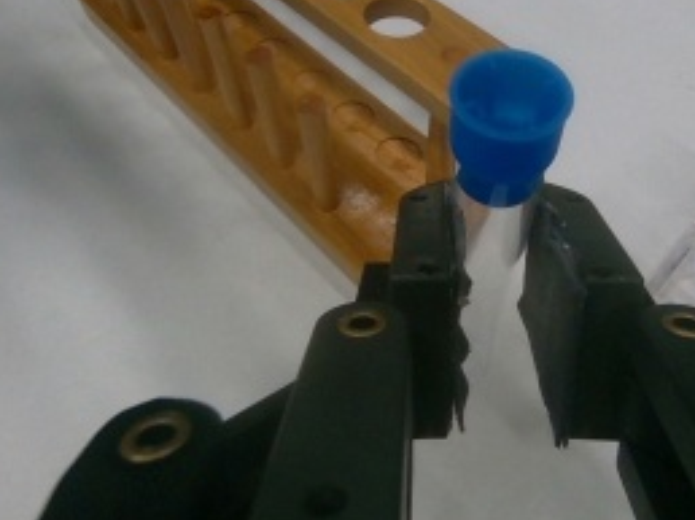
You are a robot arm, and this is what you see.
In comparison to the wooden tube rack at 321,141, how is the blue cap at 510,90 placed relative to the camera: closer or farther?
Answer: Closer
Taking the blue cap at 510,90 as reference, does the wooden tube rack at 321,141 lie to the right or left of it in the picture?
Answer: Left
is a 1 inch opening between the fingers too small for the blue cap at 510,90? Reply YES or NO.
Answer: NO
